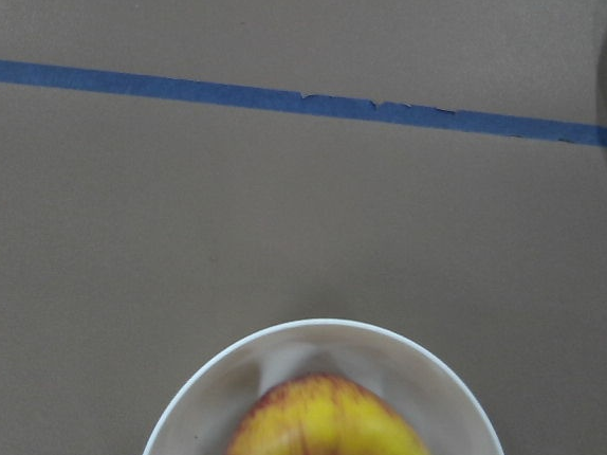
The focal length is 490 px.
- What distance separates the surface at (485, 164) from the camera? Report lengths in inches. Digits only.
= 8.5
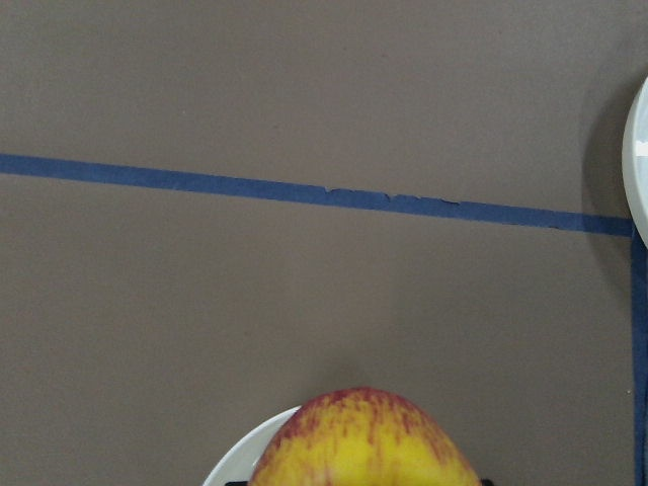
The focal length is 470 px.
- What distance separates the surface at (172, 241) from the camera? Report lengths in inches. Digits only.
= 9.0
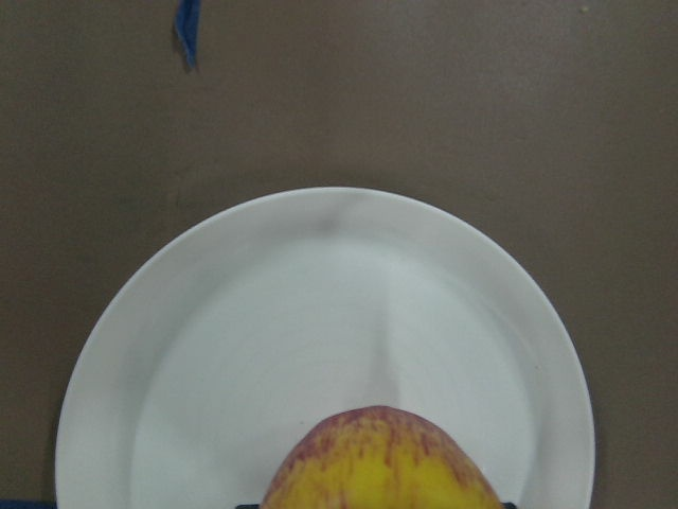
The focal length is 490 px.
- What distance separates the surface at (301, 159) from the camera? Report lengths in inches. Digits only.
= 7.4
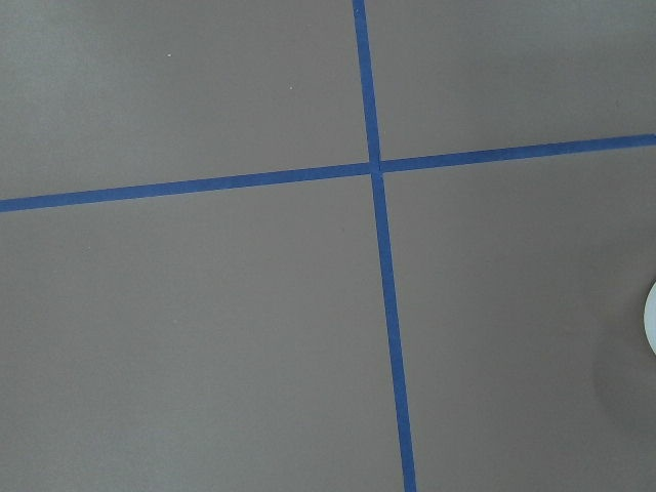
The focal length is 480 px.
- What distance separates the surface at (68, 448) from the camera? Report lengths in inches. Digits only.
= 15.2
